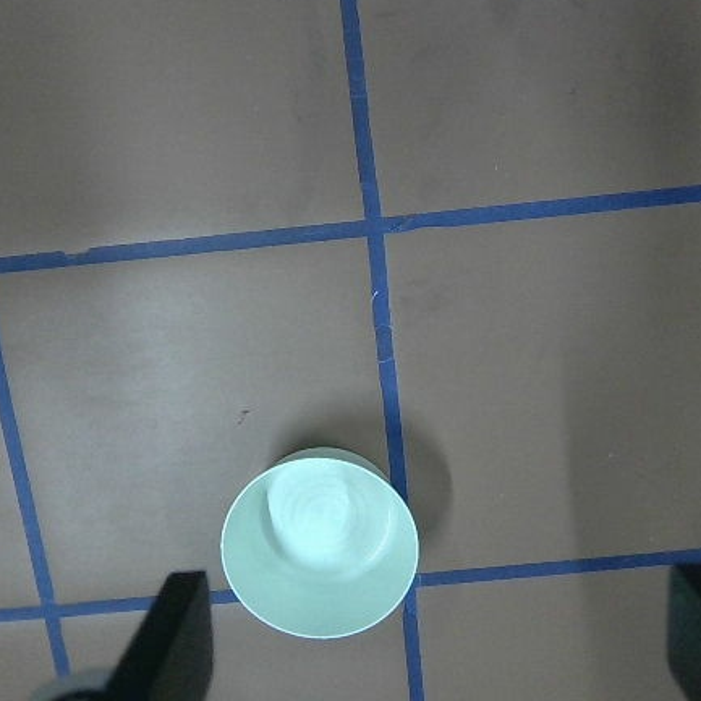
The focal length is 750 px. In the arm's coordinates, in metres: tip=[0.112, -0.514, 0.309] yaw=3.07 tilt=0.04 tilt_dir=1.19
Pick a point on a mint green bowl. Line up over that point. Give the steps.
Mint green bowl: pixel (319, 543)
Going straight down, the gripper lands at: (404, 333)
Offset right in the image ~ -0.059 m
Offset up in the image ~ -0.142 m
Image right, in the arm's axes = (cos(yaw), sin(yaw)) = (cos(3.07), sin(3.07)) = (-0.997, 0.072)
Image up, in the arm's axes = (-sin(yaw), cos(yaw)) = (-0.072, -0.997)
Move = offset right * image right + offset up * image up = -0.059 * (-0.997, 0.072) + (-0.142) * (-0.072, -0.997) = (0.069, 0.137) m
Target = tip + move = (0.112, -0.514) + (0.069, 0.137) = (0.181, -0.377) m
Distance to move = sqrt(0.069**2 + 0.137**2) = 0.153 m
Lined up before the move (within 0.02 m)? 0.153 >= 0.02, so no
